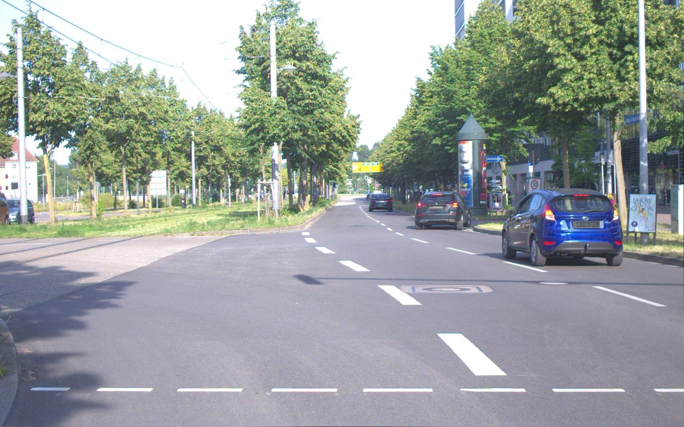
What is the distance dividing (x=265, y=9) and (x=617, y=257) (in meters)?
38.5

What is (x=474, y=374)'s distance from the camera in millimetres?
9889

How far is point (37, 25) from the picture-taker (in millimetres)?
58748

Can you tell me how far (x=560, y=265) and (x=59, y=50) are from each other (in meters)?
41.5

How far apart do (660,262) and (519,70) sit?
2488 centimetres

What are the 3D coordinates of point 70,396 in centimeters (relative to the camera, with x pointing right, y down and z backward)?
(-194, 134, -880)

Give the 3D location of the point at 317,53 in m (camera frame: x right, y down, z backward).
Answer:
(-1.09, -7.47, -58.90)

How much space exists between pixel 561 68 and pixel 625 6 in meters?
3.03

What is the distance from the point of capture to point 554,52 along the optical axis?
38.2 meters

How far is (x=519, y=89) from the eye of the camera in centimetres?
4801

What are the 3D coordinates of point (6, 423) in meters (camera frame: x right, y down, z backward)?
(-2.14, 1.37, -7.85)

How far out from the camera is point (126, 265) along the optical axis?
22.7 metres

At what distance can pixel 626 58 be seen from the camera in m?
38.2

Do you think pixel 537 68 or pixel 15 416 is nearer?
pixel 15 416

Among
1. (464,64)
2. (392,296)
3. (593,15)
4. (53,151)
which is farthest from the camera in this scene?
(464,64)

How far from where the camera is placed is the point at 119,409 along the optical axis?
8398mm

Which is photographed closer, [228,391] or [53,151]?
[228,391]

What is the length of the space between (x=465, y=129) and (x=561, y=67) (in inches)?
1231

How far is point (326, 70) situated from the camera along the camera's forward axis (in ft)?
191

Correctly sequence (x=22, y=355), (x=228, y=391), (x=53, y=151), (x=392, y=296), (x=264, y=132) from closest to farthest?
(x=228, y=391), (x=22, y=355), (x=392, y=296), (x=264, y=132), (x=53, y=151)

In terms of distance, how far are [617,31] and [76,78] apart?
29836mm

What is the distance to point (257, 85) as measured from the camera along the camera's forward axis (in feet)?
191
